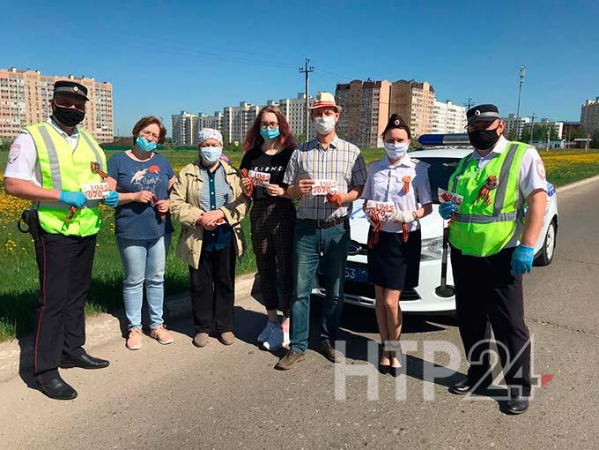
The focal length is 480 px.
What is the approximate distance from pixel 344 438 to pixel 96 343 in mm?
2430

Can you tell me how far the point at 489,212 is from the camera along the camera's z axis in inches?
120

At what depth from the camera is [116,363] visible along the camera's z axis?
3828 mm

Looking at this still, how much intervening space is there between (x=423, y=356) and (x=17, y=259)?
5067 millimetres

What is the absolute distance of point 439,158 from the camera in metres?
5.93

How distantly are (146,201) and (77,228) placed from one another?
1.96ft

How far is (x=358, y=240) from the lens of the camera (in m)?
4.41

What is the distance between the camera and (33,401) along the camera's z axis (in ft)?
10.5

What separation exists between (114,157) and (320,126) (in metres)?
1.68

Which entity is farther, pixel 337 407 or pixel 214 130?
pixel 214 130

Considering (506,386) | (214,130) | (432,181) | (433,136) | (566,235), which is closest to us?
(506,386)

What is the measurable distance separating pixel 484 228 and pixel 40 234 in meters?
2.96

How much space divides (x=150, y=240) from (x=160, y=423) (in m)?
1.54

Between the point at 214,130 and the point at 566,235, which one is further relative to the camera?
the point at 566,235

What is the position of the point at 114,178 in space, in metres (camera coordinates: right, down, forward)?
(-1.48, -0.37, 3.86)

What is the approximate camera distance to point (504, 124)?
3.16 meters

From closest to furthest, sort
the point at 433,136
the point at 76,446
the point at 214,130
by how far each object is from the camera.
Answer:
the point at 76,446
the point at 214,130
the point at 433,136

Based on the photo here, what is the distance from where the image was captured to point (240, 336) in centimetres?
443

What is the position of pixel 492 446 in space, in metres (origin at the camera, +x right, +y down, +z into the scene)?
(1.11, 1.26, 2.74)

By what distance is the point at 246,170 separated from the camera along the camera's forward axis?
396cm

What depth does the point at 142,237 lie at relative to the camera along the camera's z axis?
393 cm

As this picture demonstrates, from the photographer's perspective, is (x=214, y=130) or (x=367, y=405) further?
(x=214, y=130)

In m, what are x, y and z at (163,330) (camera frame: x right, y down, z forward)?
(-1.21, 0.94, 4.27)
